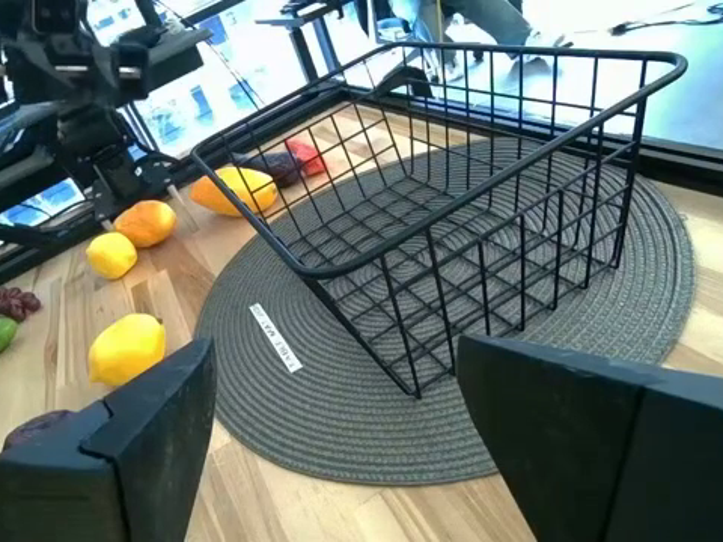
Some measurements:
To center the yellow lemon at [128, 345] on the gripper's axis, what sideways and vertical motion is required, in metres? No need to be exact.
left by 0.14m, down by 0.13m
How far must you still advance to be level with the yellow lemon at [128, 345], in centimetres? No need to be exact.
25cm
